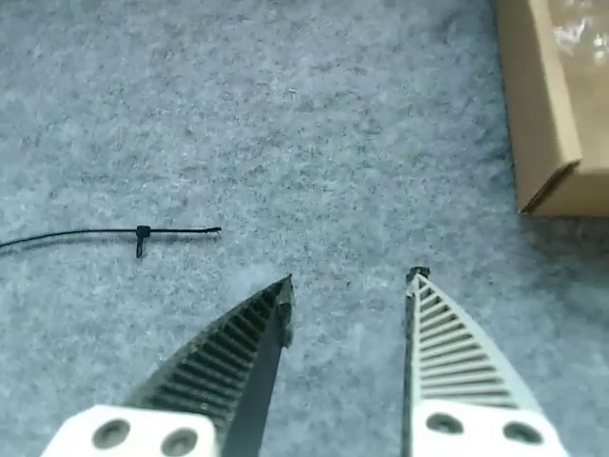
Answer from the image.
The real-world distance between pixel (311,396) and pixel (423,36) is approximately 15.6 centimeters.
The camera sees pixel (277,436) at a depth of 15.0 centimeters.
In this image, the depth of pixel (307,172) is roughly 17.9 centimeters.
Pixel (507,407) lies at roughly 8.1 centimeters from the camera.
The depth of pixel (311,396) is 15.2 centimeters.
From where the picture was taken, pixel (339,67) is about 19.2 centimeters away.
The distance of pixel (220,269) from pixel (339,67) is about 10.3 centimeters.
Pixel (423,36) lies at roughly 18.9 centimeters from the camera.
